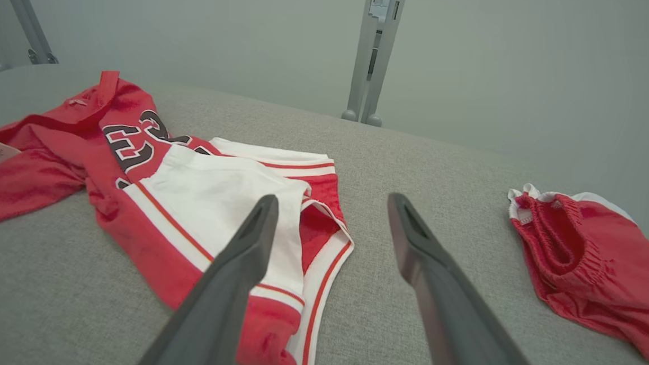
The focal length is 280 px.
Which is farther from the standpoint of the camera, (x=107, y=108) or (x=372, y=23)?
(x=372, y=23)

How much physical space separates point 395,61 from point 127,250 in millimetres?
659

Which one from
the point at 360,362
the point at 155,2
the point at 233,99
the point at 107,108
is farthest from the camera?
the point at 155,2

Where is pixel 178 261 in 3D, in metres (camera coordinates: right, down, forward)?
(-0.099, 0.054, 0.187)

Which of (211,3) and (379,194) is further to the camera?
(211,3)

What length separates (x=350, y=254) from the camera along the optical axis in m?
0.243

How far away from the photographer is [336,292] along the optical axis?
217 millimetres

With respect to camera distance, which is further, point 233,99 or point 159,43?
point 159,43

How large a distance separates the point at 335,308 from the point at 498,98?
2.236 ft

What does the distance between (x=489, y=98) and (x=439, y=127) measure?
132mm

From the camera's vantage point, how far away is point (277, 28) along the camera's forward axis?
0.677 m

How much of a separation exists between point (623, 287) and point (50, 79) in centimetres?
76.5

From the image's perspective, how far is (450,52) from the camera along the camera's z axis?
0.627 m

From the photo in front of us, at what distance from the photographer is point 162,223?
200 millimetres

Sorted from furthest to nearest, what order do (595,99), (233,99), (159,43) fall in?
(159,43) > (595,99) > (233,99)

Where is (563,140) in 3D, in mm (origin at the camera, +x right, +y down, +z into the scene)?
(600, -105, 684)

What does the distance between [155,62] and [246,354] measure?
3.004 ft

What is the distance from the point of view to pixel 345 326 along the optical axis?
0.200 m

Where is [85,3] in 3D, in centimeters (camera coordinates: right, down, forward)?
(-67.0, -50.3, 72.9)

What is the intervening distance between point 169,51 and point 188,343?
3.010 feet

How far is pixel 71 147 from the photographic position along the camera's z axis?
0.247m

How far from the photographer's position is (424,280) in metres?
0.075

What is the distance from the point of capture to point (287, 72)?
0.738 metres
